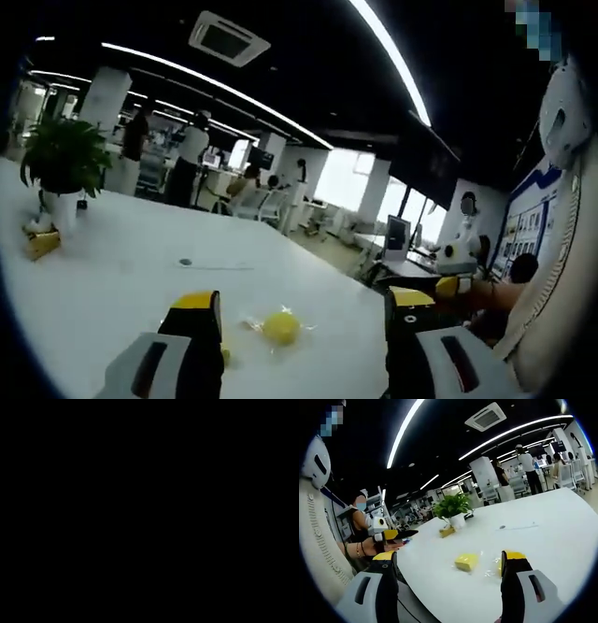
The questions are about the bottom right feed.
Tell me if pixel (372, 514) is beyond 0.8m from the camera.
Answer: Yes
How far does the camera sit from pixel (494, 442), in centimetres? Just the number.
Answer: 383.2
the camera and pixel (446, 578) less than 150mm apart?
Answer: No
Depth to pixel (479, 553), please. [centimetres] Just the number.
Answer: 43.8
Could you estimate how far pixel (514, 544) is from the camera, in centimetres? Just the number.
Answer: 36.0
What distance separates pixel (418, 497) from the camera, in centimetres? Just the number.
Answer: 571.5
